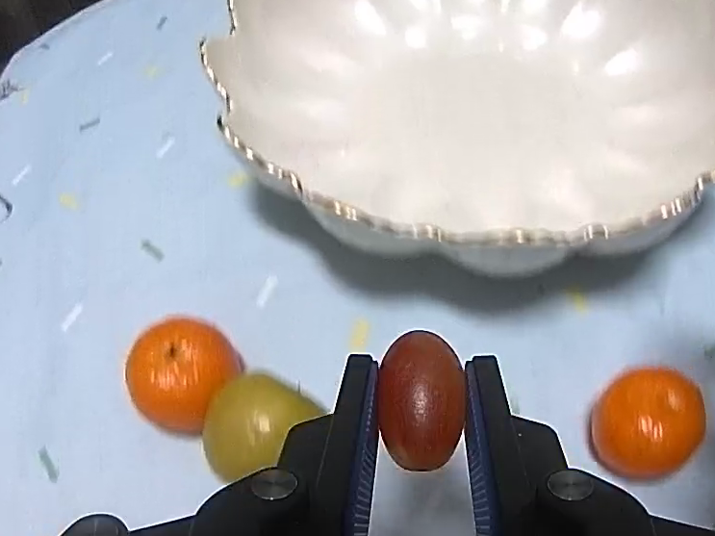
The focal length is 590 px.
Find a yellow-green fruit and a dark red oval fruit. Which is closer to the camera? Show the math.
Yellow-green fruit: at (255, 421), depth ≈ 17.9 cm
Dark red oval fruit: at (421, 402), depth ≈ 11.0 cm
Compare the depths: 11.0 < 17.9
Closer to the camera: dark red oval fruit
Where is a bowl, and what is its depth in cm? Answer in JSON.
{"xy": [476, 109], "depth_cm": 32.7}
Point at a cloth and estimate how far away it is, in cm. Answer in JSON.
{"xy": [91, 243], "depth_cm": 27.1}
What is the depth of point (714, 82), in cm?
28.5
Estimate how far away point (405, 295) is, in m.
0.259
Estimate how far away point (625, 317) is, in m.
0.253
